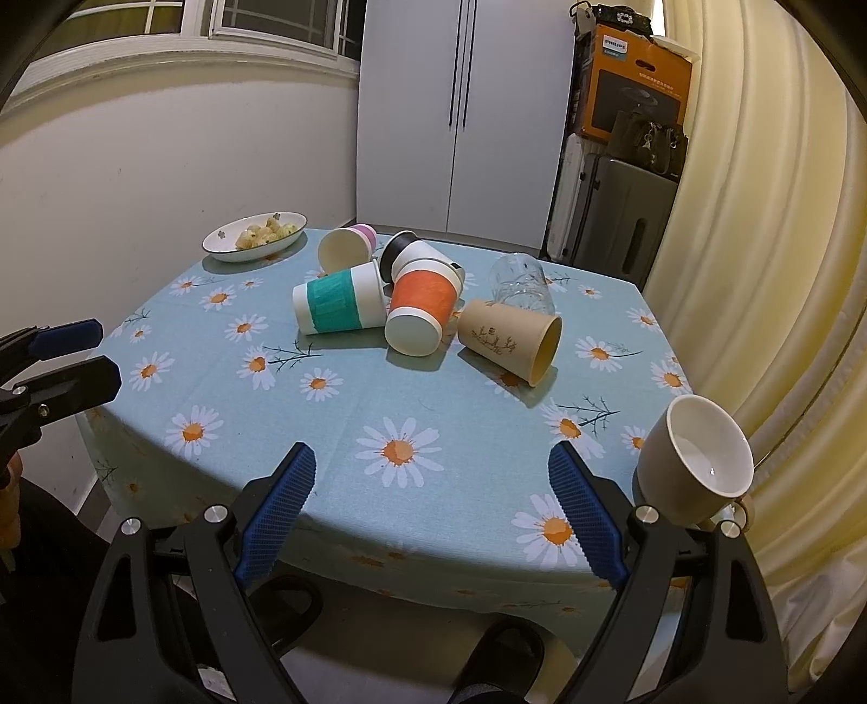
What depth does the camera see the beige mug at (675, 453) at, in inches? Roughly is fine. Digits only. 7
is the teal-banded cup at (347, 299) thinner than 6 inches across yes
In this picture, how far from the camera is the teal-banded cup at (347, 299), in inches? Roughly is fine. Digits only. 12
